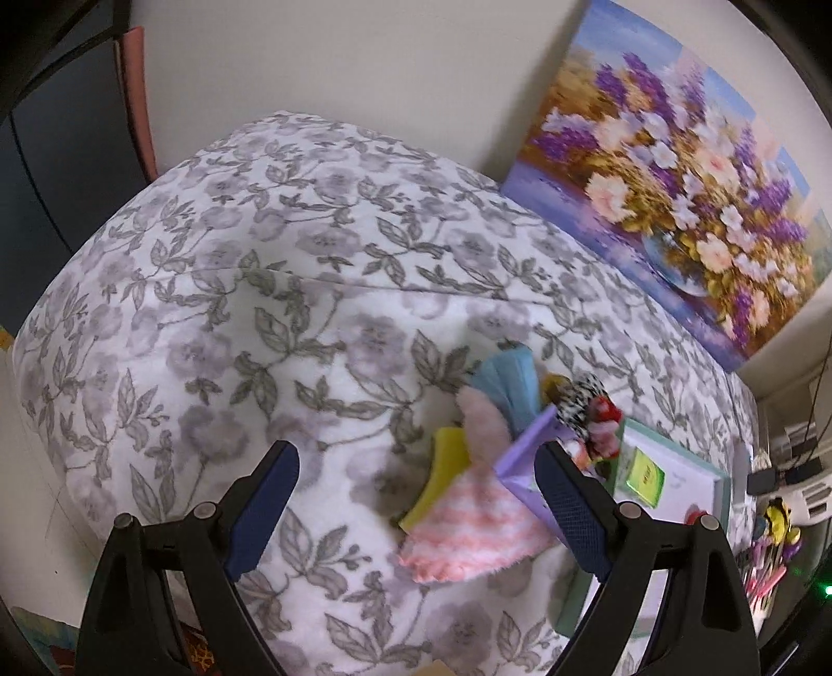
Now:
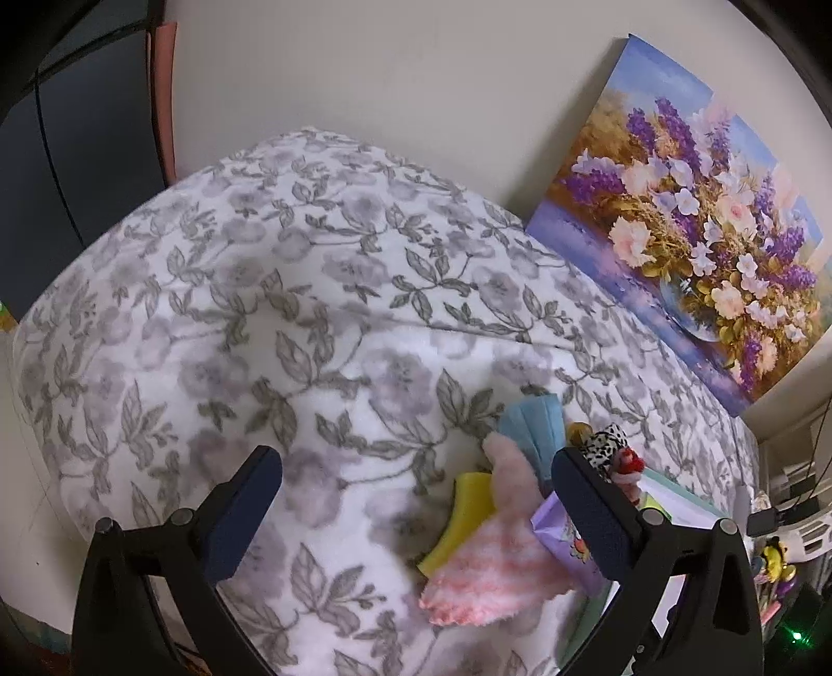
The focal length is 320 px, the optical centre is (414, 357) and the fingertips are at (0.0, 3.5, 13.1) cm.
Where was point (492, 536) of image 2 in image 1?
[464, 489]
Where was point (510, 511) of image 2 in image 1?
[482, 464]
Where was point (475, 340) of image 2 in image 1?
[448, 300]
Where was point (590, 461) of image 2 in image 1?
[563, 412]
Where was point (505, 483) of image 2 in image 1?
[476, 435]
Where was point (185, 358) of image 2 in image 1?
[172, 341]
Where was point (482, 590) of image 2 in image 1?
[459, 544]
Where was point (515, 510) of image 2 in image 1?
[486, 462]
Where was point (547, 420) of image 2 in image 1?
[518, 372]
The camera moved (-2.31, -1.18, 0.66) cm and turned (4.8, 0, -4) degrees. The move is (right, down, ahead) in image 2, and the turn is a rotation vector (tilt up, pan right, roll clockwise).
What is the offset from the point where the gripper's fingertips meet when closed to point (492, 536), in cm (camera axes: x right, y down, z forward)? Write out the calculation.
In image 1: (464, 489)
Lens distortion: too large to triangulate
Depth ≈ 17.2 cm
Right of the camera ≈ 4.8 cm
Down from the camera ≈ 11.2 cm
From the fingertips = (right, down, depth) - fingertips = (4.8, 11.2, 17.2) - (0.0, 3.5, 13.1) = (4.8, 7.7, 4.1) cm
If I closed now, would that point be between the fingertips? no
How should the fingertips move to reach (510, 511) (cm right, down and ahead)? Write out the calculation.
In image 1: (482, 464)
Lens distortion: too large to triangulate
Depth ≈ 17.5 cm
Right of the camera ≈ 5.9 cm
Down from the camera ≈ 9.6 cm
From the fingertips = (right, down, depth) - fingertips = (5.9, 9.6, 17.5) - (0.0, 3.5, 13.1) = (5.9, 6.1, 4.4) cm
If I closed now, would that point be between the fingertips? no
